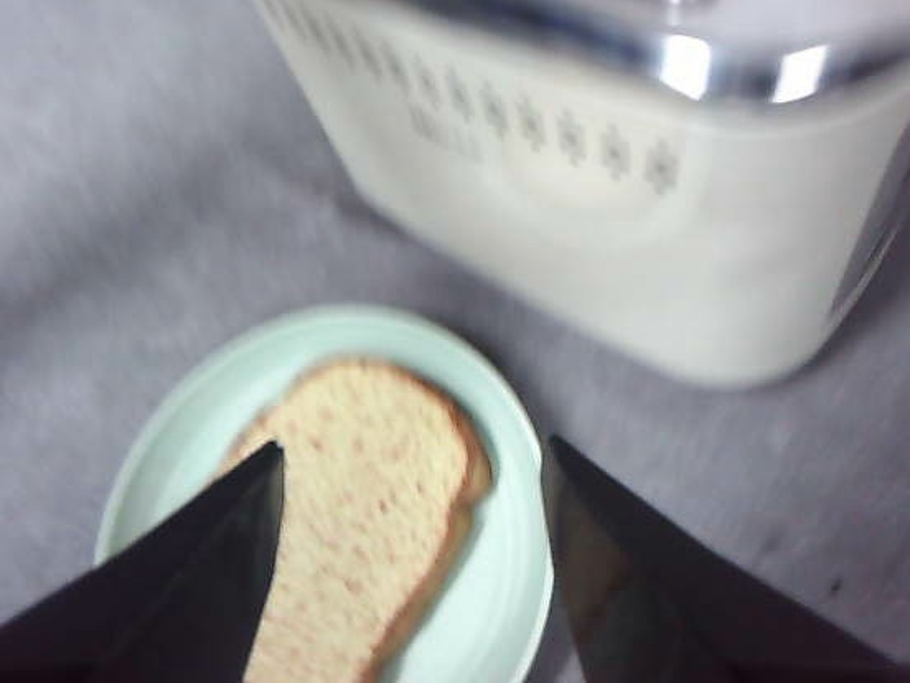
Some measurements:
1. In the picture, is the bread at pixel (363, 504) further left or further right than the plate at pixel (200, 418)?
Right.
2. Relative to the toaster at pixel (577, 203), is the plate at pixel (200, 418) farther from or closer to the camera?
Farther.
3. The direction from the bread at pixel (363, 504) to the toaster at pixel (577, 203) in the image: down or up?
Up.
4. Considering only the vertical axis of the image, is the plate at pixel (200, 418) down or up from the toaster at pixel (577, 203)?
Down.
